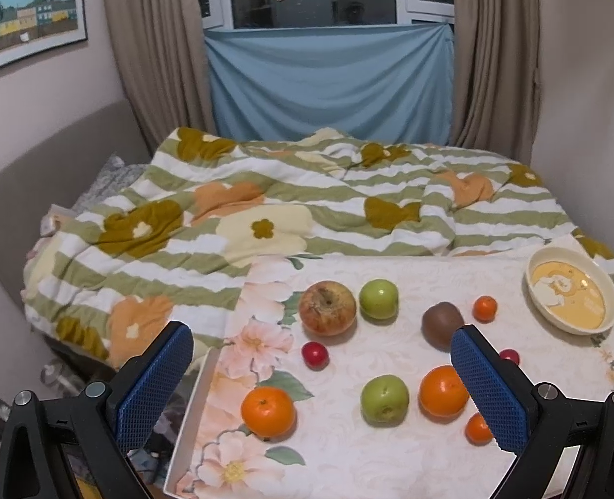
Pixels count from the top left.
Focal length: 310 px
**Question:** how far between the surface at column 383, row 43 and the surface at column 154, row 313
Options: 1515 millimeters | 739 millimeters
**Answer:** 1515 millimeters

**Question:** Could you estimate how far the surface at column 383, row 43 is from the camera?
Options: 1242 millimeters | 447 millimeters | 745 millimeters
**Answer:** 1242 millimeters

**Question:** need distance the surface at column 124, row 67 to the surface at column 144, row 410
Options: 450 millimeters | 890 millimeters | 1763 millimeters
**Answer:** 1763 millimeters

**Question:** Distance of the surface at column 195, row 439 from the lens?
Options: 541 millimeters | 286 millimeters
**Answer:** 286 millimeters

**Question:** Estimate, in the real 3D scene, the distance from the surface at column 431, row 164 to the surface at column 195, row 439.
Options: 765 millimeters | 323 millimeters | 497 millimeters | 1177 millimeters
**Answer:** 1177 millimeters

